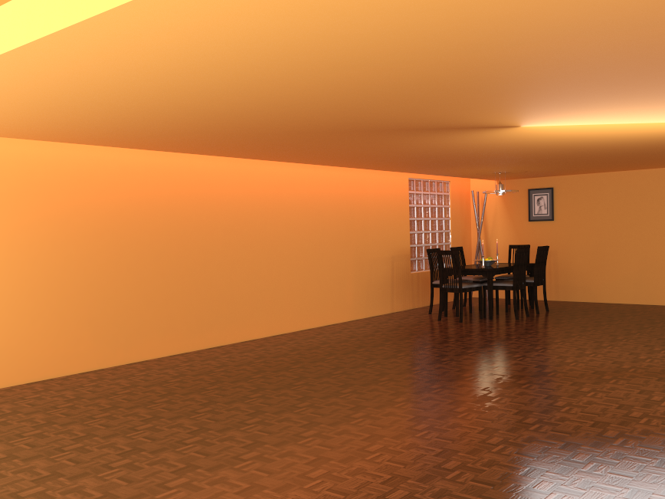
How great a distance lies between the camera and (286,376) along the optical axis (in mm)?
4919

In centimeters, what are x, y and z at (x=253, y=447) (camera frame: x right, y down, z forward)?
(-39, 97, 330)

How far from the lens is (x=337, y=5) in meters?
2.05

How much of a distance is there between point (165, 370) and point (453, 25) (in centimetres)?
384

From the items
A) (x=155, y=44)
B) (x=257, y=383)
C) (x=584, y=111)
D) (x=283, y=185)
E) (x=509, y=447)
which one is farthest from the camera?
(x=283, y=185)

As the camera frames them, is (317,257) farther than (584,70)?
Yes

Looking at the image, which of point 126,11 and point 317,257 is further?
point 317,257

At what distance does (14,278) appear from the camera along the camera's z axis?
16.1ft

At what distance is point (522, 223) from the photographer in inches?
380

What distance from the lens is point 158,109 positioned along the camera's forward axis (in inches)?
143

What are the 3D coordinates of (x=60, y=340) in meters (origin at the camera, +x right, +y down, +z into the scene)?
(-2.07, 0.69, 5.16)

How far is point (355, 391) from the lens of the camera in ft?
14.4

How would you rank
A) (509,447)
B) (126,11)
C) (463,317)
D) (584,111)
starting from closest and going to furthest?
(126,11)
(509,447)
(584,111)
(463,317)

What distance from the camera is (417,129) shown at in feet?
15.2

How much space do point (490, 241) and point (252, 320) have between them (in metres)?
4.60

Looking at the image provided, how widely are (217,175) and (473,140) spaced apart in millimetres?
2435

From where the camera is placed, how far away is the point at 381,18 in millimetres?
2186

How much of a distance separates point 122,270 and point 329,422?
105 inches

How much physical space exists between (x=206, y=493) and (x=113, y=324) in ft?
10.1

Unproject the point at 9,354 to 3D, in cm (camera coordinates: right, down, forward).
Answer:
(-231, 75, 486)

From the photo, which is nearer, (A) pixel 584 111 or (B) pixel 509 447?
(B) pixel 509 447

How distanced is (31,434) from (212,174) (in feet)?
10.5

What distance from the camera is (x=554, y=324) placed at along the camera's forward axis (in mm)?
7121
